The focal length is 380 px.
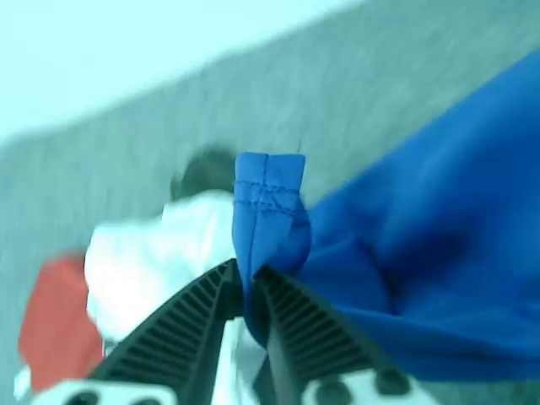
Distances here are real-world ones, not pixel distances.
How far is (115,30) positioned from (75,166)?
176mm

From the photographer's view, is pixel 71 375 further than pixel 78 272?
No

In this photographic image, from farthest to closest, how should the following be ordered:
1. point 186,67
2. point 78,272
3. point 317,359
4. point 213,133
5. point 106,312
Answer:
point 186,67 > point 213,133 > point 78,272 > point 106,312 > point 317,359

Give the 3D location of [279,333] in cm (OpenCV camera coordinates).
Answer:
(0.3, 3.3, 9.5)

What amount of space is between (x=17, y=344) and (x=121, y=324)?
0.220 meters

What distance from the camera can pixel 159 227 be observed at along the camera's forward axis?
33.1 cm

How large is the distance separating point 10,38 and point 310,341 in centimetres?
50.8

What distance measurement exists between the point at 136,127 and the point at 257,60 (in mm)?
175

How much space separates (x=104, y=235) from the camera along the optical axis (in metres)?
0.311

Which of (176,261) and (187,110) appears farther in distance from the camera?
(187,110)

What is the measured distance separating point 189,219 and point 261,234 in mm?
223

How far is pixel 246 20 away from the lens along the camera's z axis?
1.497 ft

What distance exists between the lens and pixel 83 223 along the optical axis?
1.474 ft

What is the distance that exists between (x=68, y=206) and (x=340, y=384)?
47.4 cm

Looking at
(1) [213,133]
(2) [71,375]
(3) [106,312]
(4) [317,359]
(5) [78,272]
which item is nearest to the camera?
(4) [317,359]

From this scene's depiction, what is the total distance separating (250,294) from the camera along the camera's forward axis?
123 millimetres

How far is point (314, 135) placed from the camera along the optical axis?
0.394 metres

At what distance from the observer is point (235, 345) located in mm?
294

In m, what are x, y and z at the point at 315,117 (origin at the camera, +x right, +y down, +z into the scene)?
(0.050, -0.091, 0.402)

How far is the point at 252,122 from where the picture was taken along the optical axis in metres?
0.428

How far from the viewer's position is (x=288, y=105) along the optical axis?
420 mm

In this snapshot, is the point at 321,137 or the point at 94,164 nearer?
the point at 321,137

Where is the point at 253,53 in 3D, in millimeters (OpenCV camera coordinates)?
(-18, -184, 469)
